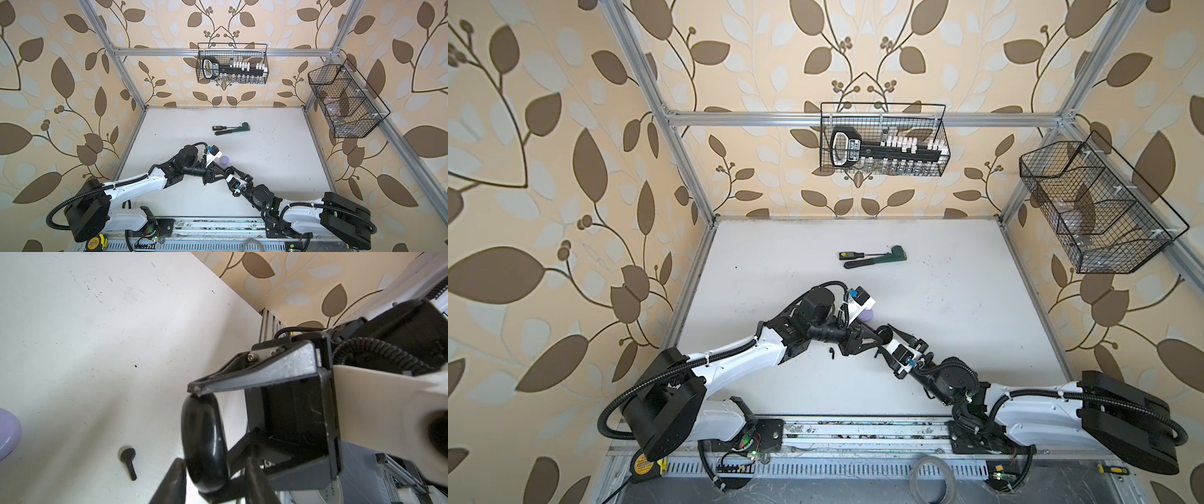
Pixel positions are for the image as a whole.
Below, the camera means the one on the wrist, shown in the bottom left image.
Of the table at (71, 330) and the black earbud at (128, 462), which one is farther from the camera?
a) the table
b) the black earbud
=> a) the table
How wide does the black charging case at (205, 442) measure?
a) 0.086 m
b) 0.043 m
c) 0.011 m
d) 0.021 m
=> d) 0.021 m
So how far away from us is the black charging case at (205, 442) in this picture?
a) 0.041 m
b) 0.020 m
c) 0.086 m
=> c) 0.086 m
